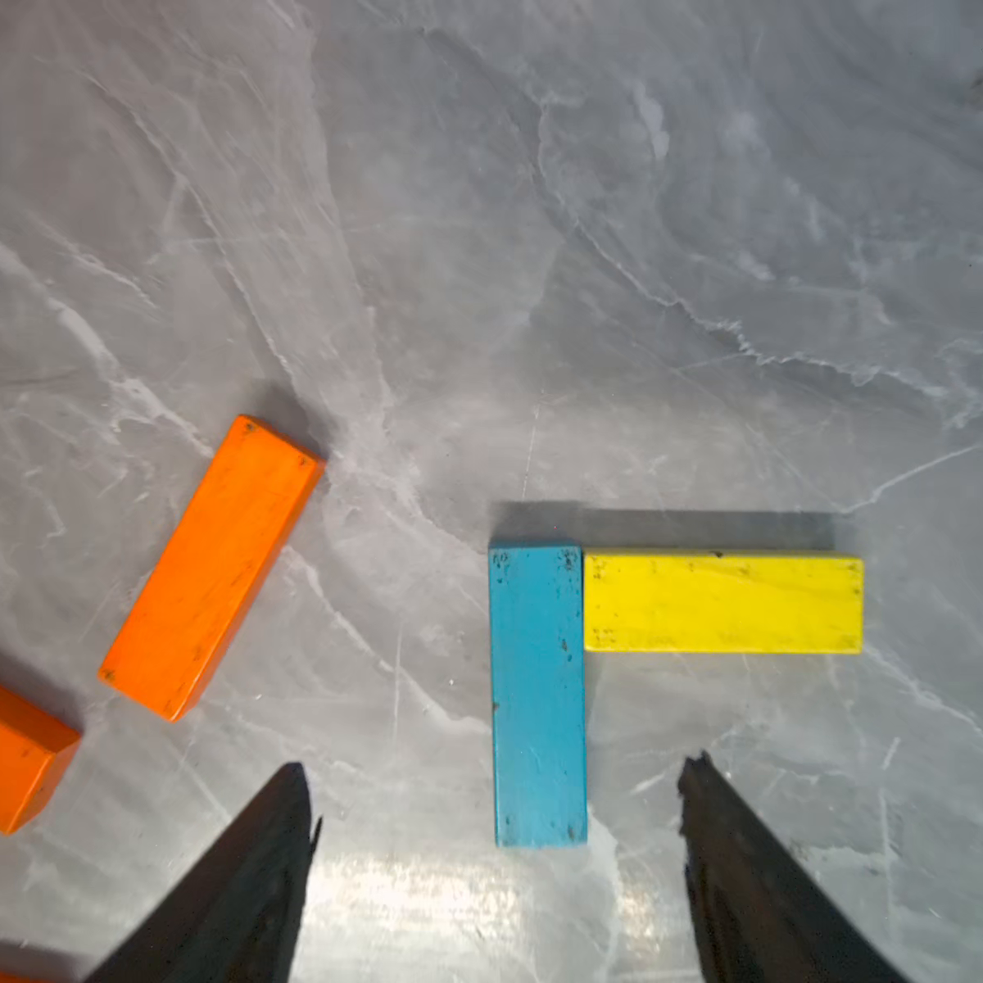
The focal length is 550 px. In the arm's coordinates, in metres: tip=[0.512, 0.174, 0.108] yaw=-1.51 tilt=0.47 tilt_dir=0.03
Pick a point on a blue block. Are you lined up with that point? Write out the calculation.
Blue block: pixel (533, 575)
Spot straight below the gripper: (496, 654)
Gap right in the image ~ 0.011 m
Gap up in the image ~ 0.023 m
Image right, in the arm's axes = (cos(yaw), sin(yaw)) = (cos(-1.51), sin(-1.51)) = (0.061, -0.998)
Image up, in the arm's axes = (-sin(yaw), cos(yaw)) = (0.998, 0.061)
Move = gap right * image right + gap up * image up = 0.011 * (0.061, -0.998) + 0.023 * (0.998, 0.061) = (0.024, -0.010) m
New position = tip + move = (0.512, 0.174) + (0.024, -0.010) = (0.536, 0.164) m
Length of the move = sqrt(0.024**2 + (-0.010)**2) = 0.026 m
Lined up (within 0.02 m)? 0.026 >= 0.02, so no
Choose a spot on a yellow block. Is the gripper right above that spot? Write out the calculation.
Yellow block: pixel (664, 602)
Spot straight below the gripper: (496, 654)
Gap right in the image ~ 0.054 m
Gap up in the image ~ 0.016 m
Image right, in the arm's axes = (cos(yaw), sin(yaw)) = (cos(-1.51), sin(-1.51)) = (0.061, -0.998)
Image up, in the arm's axes = (-sin(yaw), cos(yaw)) = (0.998, 0.061)
Move = gap right * image right + gap up * image up = 0.054 * (0.061, -0.998) + 0.016 * (0.998, 0.061) = (0.019, -0.053) m
New position = tip + move = (0.512, 0.174) + (0.019, -0.053) = (0.531, 0.121) m
Length of the move = sqrt(0.019**2 + (-0.053)**2) = 0.056 m
Lined up (within 0.02 m)? 0.056 >= 0.02, so no
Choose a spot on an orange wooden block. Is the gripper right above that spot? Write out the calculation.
Orange wooden block: pixel (244, 509)
Spot straight below the gripper: (496, 654)
Gap right in the image ~ -0.080 m
Gap up in the image ~ 0.042 m
Image right, in the arm's axes = (cos(yaw), sin(yaw)) = (cos(-1.51), sin(-1.51)) = (0.061, -0.998)
Image up, in the arm's axes = (-sin(yaw), cos(yaw)) = (0.998, 0.061)
Move = gap right * image right + gap up * image up = -0.080 * (0.061, -0.998) + 0.042 * (0.998, 0.061) = (0.037, 0.082) m
New position = tip + move = (0.512, 0.174) + (0.037, 0.082) = (0.549, 0.256) m
Length of the move = sqrt(0.037**2 + 0.082**2) = 0.090 m
Lined up (within 0.02 m)? 0.090 >= 0.02, so no
